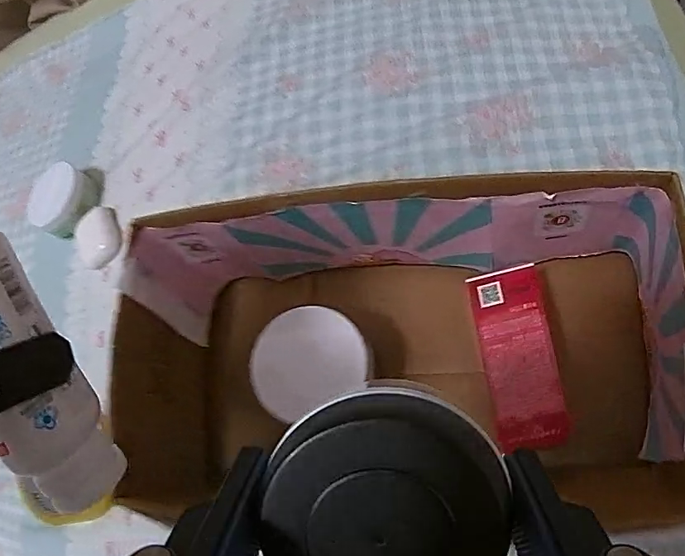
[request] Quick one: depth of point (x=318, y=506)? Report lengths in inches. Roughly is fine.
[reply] 3 in
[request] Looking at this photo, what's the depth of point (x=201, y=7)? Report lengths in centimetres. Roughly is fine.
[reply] 49 cm
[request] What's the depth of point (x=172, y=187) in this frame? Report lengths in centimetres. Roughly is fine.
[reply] 42 cm
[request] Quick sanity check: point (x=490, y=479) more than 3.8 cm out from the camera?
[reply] yes
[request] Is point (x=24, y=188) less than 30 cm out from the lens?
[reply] no
